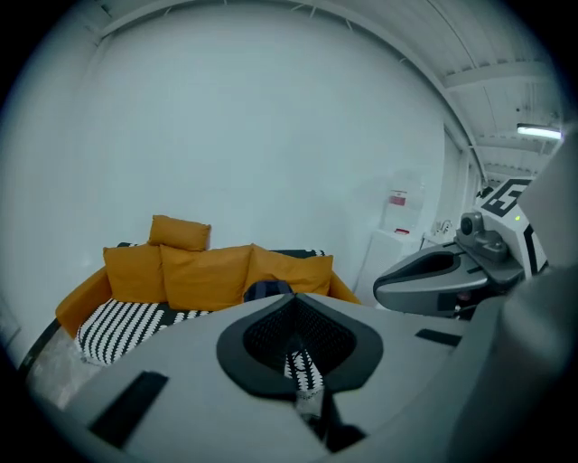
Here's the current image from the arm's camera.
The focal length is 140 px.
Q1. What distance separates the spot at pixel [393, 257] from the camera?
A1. roughly 83.0 centimeters

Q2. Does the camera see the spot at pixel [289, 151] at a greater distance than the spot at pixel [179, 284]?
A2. yes

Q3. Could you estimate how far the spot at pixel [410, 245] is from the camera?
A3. roughly 77.9 centimeters

